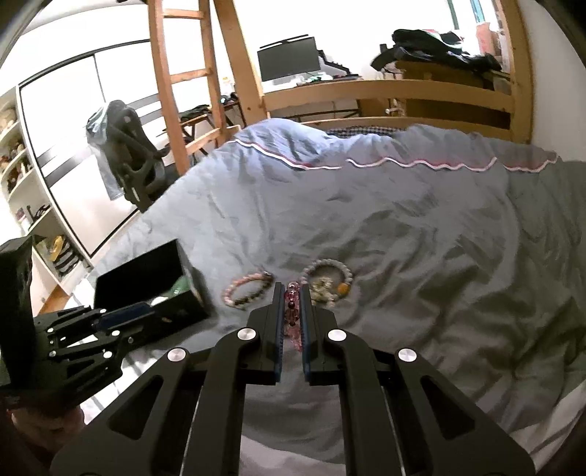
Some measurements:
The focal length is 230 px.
Of point [184, 92] and the box at [147, 278], the one farther from the camera is point [184, 92].
Between point [146, 82] and point [296, 364], the object deeper in the scene is point [146, 82].
The photo places point [321, 139] at a depth of 0.582 m.
Of the two, point [273, 352] and point [186, 294], the farther is point [186, 294].
